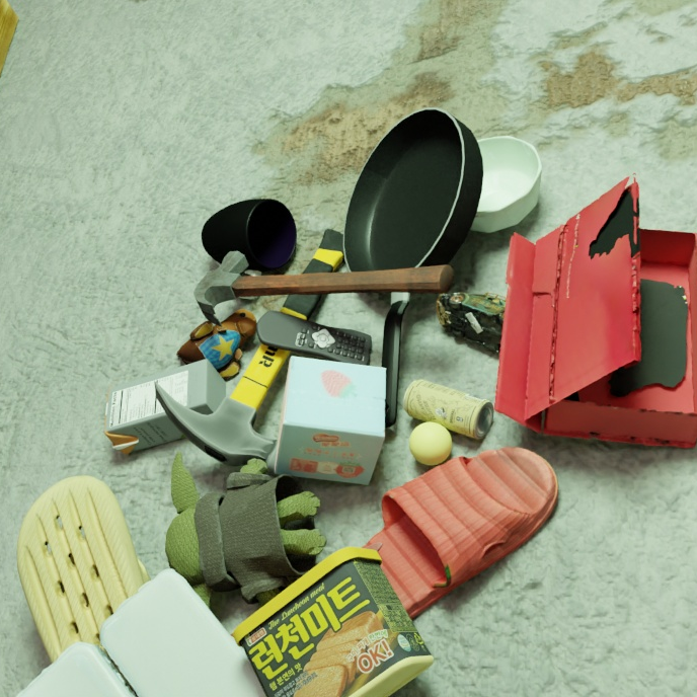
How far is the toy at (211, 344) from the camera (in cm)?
106.7
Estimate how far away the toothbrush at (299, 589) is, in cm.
81.3
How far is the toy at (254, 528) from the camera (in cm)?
85.9
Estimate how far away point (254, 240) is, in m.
1.076
